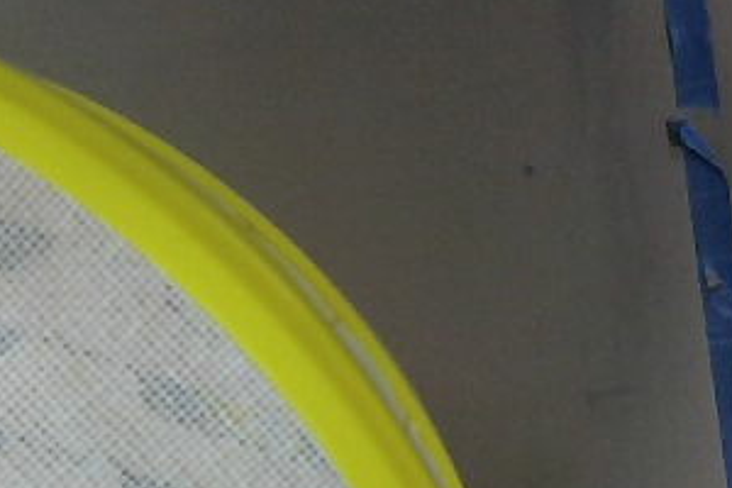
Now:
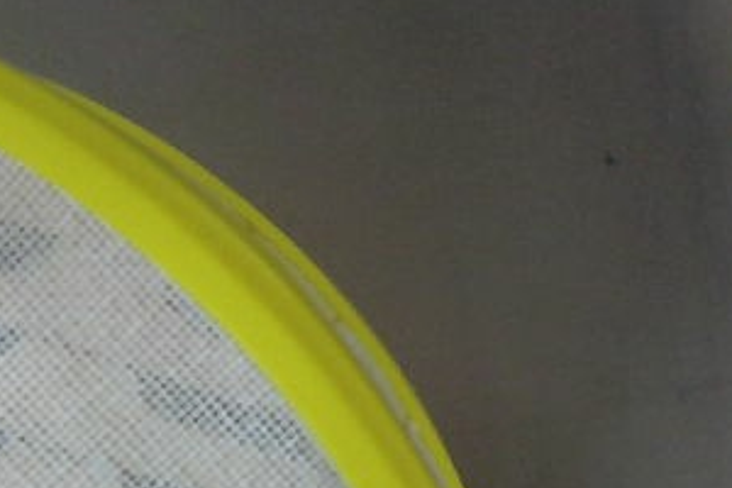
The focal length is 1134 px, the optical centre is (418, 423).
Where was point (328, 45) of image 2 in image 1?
[261, 45]
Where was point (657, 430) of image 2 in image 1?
[565, 432]
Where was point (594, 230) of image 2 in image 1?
[511, 237]
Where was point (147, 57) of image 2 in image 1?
[85, 48]
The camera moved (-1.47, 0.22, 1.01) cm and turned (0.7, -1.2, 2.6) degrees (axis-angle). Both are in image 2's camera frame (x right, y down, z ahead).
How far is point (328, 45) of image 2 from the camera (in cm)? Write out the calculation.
Match in image 1: (261, 45)
Lens distortion: small
With the camera's turn undone = (261, 45) rotated by (-0.7, 1.2, -2.6) degrees = (269, 68)
Shift in x = 269 − 328 = -59 px
Pixels from centre = 269 − 418 = -149 px
Depth = (focal length × move right − pixels from centre × move ahead) ÷ shift = (1134 × (-1.47) − (-149) × 1.01) ÷ (-59) = (-1666.98 − (-150.49)) ÷ (-59) = -1516.49 ÷ (-59) = 25.7 cm
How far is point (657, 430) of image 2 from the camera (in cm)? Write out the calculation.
Match in image 1: (565, 432)
Lens distortion: small
With the camera's turn undone = (565, 432) rotated by (-0.7, 1.2, -2.6) degrees = (590, 439)
Shift in x = 590 − 657 = -67 px
Pixels from centre = 590 − 418 = 172 px
Depth = (focal length × move right − pixels from centre × move ahead) ÷ shift = (1134 × (-1.47) − 172 × 1.01) ÷ (-67) = (-1666.98 − 173.72) ÷ (-67) = -1840.7 ÷ (-67) = 27.5 cm
